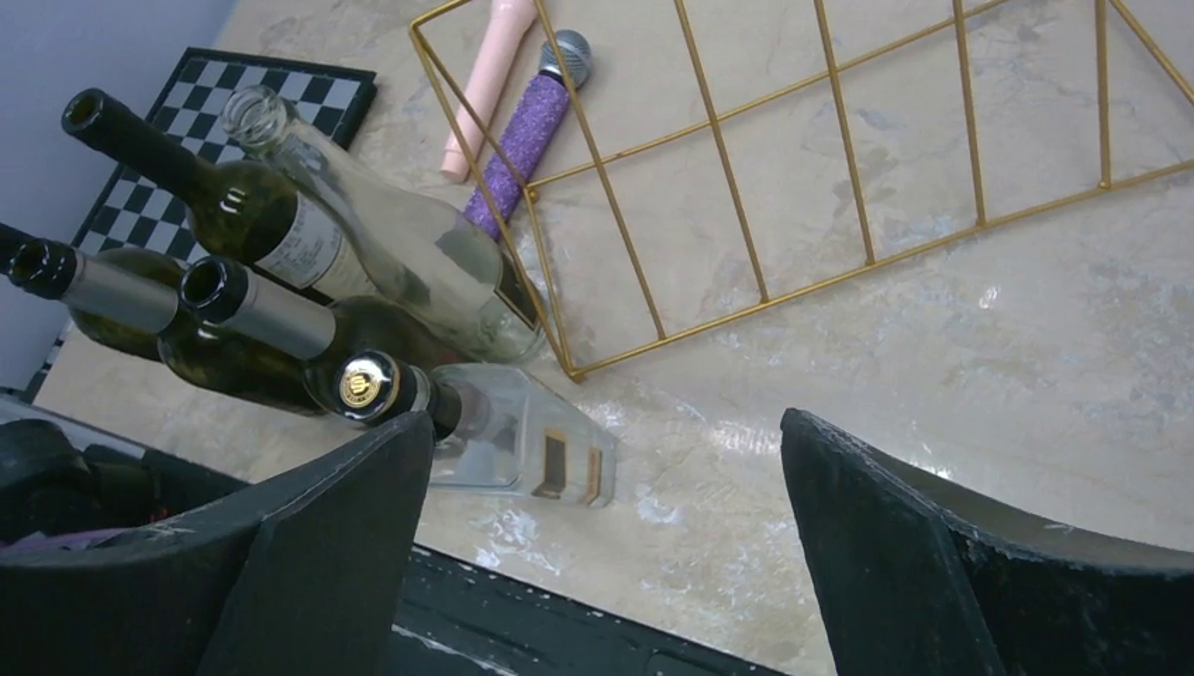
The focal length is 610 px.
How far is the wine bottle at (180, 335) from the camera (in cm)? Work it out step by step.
Actual size ≈ 19.5 cm
Opposite edges: (21, 245), (317, 412)
Size in the image = sqrt((317 - 21)^2 + (412 - 245)^2) = 340 px
Depth = focal length * actual size / size in the image = 610 * 19.5 / 340 = 35.0 cm
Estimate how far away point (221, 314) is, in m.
0.262
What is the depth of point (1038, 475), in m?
0.408
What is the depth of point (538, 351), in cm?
53.2
